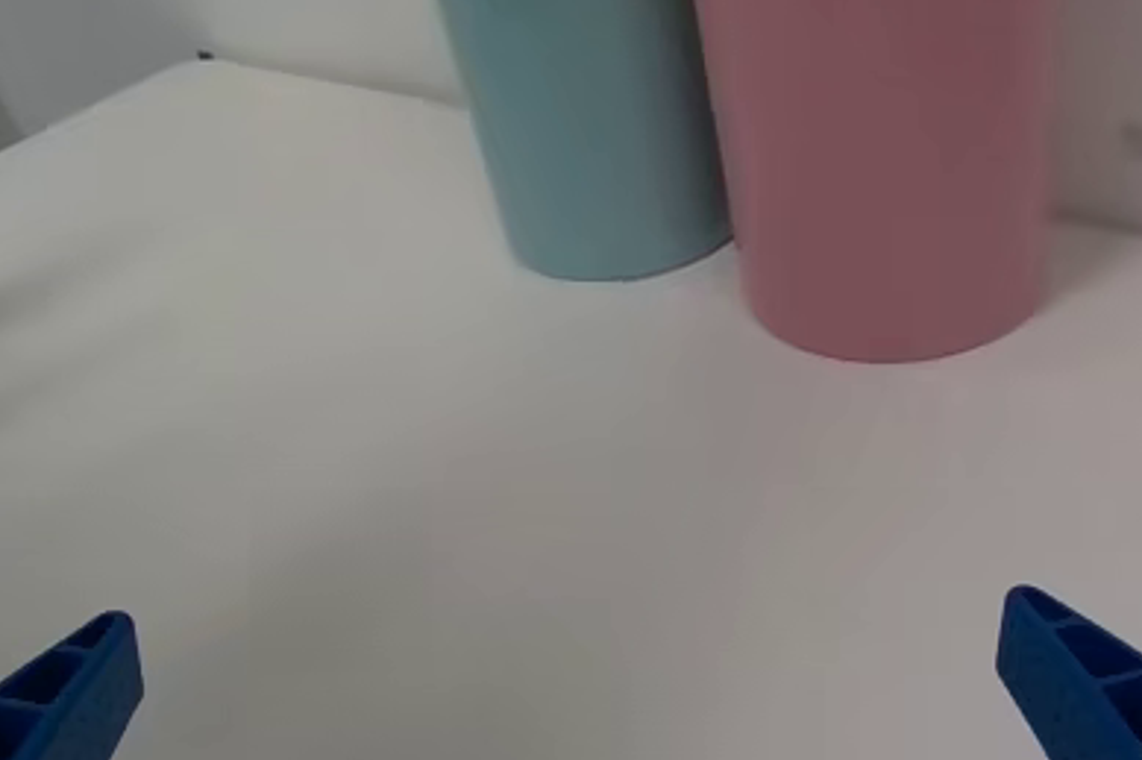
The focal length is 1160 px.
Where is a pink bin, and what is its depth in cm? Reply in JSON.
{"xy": [882, 22], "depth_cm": 44.1}
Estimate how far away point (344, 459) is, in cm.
55.1
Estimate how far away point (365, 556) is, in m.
0.493
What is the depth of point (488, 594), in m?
0.461
